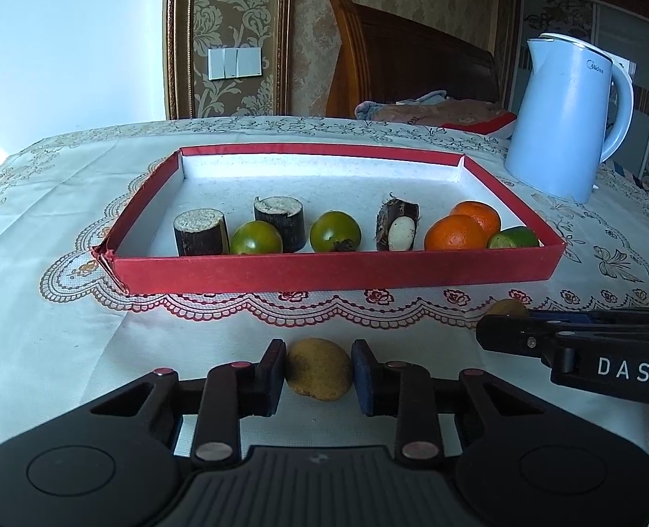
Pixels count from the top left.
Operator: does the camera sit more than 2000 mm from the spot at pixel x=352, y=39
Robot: No.
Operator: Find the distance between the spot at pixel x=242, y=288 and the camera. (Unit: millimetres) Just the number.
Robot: 204
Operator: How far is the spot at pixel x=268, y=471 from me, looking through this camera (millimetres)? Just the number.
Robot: 53
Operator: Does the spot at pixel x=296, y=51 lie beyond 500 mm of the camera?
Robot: Yes.
